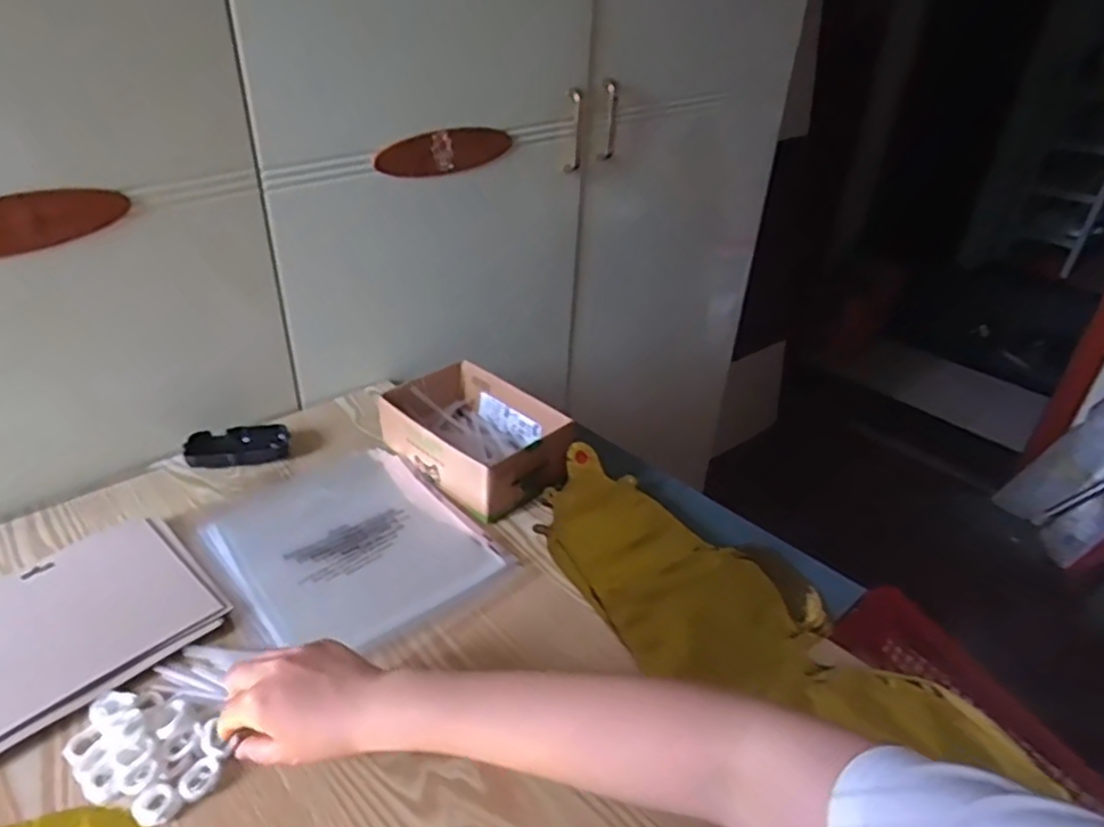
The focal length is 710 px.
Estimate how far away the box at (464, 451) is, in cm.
75.0
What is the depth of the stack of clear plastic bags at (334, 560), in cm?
66.6
